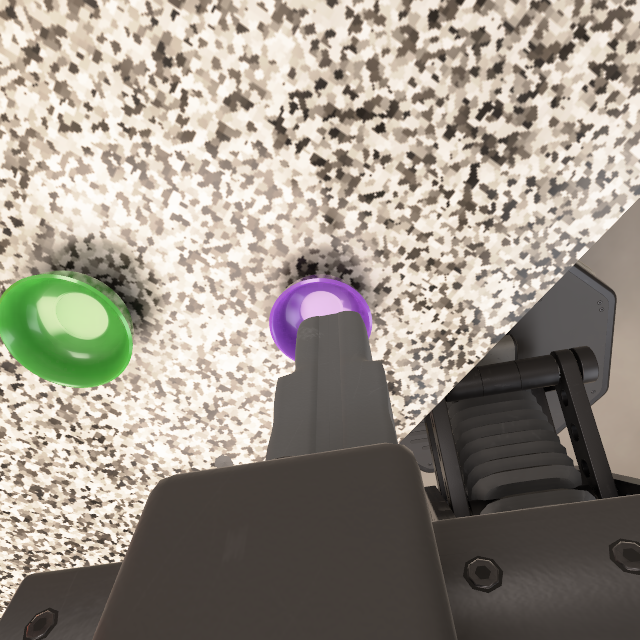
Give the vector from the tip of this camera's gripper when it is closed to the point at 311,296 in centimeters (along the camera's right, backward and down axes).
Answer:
(-1.0, -11.9, -2.3)

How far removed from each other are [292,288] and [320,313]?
3.4 centimetres

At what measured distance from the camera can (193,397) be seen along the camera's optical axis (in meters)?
0.322

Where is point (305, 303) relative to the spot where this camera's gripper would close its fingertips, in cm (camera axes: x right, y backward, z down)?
(-1.4, -12.1, -1.9)

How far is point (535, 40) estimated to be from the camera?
0.220 metres

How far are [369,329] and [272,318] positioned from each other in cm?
5.3

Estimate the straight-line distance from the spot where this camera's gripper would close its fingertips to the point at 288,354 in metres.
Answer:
0.120

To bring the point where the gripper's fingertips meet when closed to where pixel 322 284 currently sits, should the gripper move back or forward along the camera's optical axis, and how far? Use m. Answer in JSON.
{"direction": "forward", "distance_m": 0.113}

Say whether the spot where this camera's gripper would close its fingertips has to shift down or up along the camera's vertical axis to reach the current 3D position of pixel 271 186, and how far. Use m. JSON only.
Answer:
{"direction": "up", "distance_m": 0.079}

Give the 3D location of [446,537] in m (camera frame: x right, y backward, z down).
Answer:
(0.017, -0.067, 0.030)

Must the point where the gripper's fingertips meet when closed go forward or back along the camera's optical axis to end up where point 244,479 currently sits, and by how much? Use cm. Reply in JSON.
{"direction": "back", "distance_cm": 10.4}

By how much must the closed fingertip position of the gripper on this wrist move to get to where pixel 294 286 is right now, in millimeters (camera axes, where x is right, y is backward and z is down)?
(-19, -96, -27)

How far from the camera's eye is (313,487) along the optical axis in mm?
51

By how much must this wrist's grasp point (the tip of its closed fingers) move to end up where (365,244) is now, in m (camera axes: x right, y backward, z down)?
(0.019, -0.110, -0.051)

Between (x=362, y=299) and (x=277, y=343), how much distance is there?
0.053 meters

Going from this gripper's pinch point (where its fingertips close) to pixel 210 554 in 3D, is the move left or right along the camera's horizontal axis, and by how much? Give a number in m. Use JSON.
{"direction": "left", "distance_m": 0.016}

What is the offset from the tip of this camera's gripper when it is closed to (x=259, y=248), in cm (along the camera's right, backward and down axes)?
(-3.9, -11.2, -4.9)

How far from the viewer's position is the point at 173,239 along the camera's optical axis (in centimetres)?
26.8

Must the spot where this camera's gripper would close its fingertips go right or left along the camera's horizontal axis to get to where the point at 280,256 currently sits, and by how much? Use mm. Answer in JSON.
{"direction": "left", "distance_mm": 28}

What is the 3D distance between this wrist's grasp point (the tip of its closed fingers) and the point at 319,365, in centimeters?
3.1
